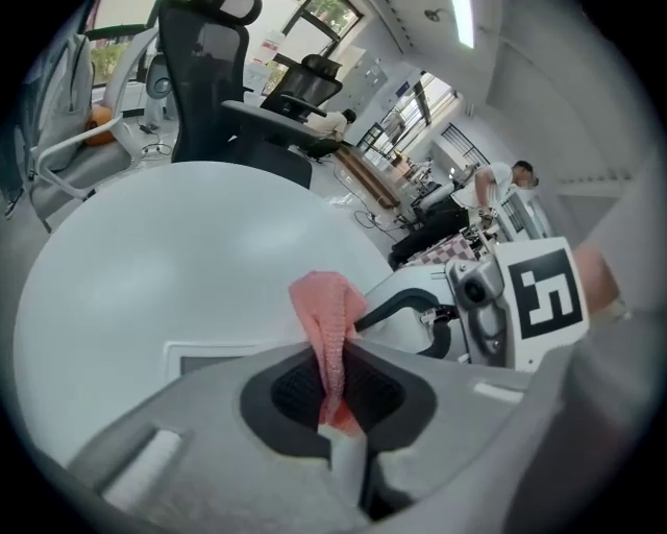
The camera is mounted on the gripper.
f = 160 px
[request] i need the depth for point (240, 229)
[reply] The depth is 6.4 inches.
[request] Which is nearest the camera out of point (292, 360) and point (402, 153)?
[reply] That's point (292, 360).
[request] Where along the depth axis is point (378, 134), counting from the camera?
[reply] Roughly 133.7 inches.
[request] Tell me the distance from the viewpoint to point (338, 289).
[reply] Point (338, 289) sits about 3.9 inches away.
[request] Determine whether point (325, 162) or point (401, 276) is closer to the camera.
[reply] It looks like point (401, 276) is nearer.
